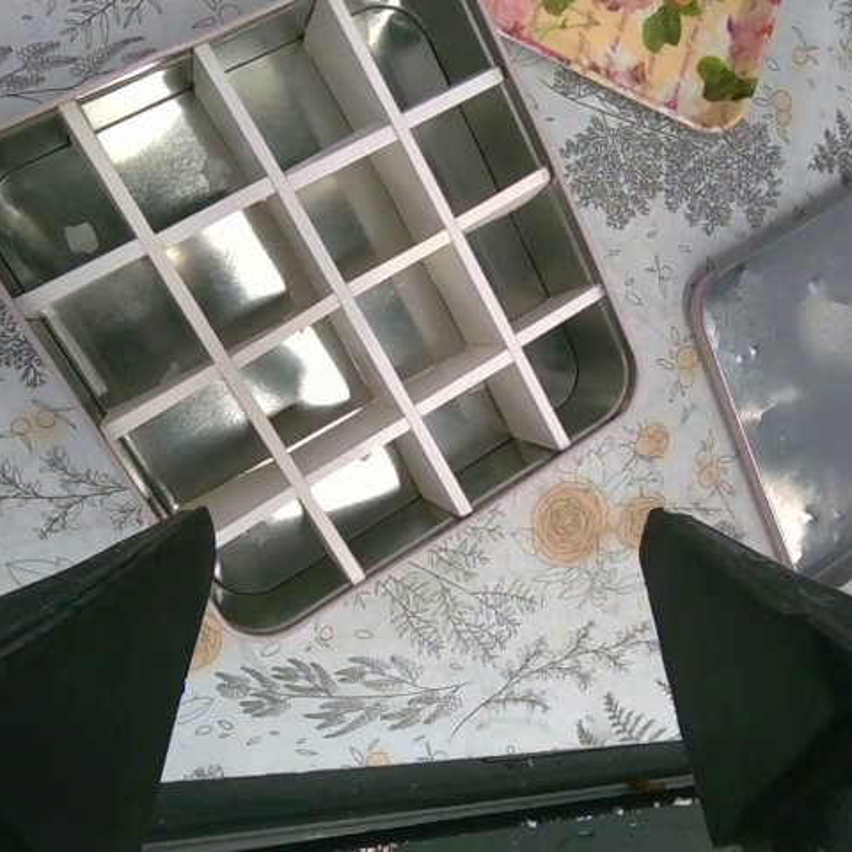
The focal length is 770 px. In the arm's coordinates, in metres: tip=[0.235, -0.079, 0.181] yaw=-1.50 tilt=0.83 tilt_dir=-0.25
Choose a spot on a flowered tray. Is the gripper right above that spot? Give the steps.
Flowered tray: at (673, 52)
Spot straight below the gripper: (311, 453)
Offset right in the picture ≈ 0.170 m
Offset up in the picture ≈ 0.173 m
Picture right, in the arm's axes = (cos(yaw), sin(yaw)) = (cos(-1.50), sin(-1.50)) = (0.071, -0.997)
Picture up, in the arm's axes = (-sin(yaw), cos(yaw)) = (0.997, 0.071)
Move = offset right × picture right + offset up × picture up = 0.170 × (0.071, -0.997) + 0.173 × (0.997, 0.071) = (0.185, -0.157) m
Target = tip + move = (0.235, -0.079) + (0.185, -0.157) = (0.420, -0.236) m
Distance to move = √(0.185² + (-0.157)²) = 0.243 m
Lined up (within 0.02 m)? 0.243 ≥ 0.02, so no
